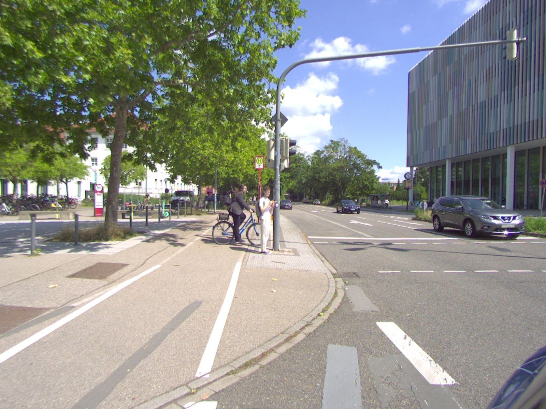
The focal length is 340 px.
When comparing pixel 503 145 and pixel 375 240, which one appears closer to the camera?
pixel 375 240

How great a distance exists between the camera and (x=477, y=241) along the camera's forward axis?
1242 centimetres

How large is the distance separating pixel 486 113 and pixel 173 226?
49949 millimetres

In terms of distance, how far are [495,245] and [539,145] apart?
4426 cm

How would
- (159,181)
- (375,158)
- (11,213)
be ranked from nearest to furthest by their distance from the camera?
(11,213) < (159,181) < (375,158)

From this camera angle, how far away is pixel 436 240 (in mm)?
12988

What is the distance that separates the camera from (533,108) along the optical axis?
130 feet

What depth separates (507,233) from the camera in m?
13.4

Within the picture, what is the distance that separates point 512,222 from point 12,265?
15459 millimetres

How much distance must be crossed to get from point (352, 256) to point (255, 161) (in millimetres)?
8654

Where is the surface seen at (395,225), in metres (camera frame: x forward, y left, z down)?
(19.63, -6.92, 1.14)

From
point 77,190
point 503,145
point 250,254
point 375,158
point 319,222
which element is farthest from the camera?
point 375,158

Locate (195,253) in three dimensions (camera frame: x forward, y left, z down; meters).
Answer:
(8.47, 1.98, 1.19)

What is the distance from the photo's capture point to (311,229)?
16025mm

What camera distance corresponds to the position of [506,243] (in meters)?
11.9

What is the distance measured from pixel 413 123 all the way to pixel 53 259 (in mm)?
74671

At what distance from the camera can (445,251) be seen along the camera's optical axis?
10.4 metres

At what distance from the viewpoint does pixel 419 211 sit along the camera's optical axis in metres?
25.3

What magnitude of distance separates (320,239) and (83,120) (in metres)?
9.82

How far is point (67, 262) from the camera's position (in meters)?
6.61

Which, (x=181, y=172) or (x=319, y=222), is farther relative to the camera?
(x=181, y=172)

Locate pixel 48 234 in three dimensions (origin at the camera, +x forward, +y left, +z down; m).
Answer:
(10.98, 7.52, 0.97)

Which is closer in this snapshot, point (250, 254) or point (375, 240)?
point (250, 254)
